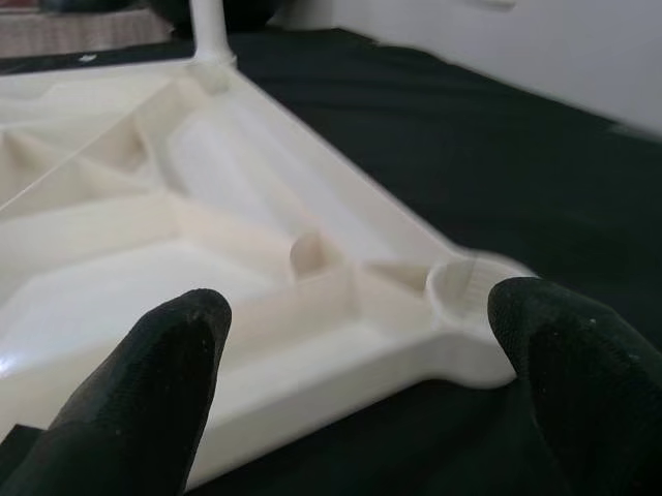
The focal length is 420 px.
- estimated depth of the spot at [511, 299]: 9.4 cm
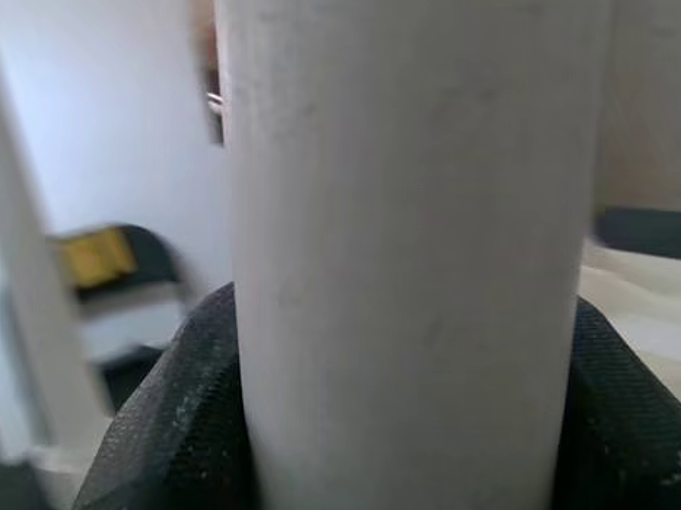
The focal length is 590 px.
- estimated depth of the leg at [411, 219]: 5.2 cm
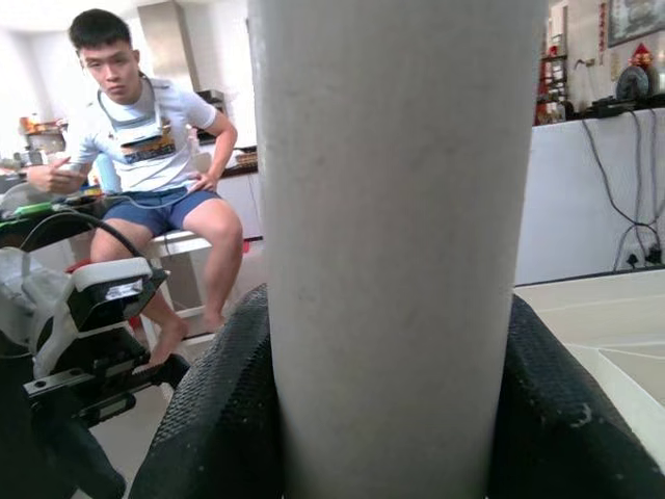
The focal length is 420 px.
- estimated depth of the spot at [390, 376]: 5.4 cm
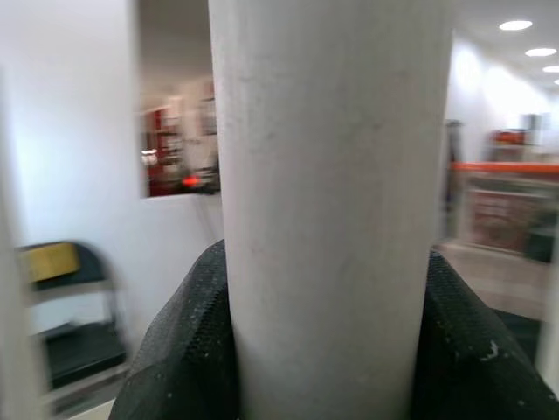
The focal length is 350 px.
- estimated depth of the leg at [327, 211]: 5.2 cm
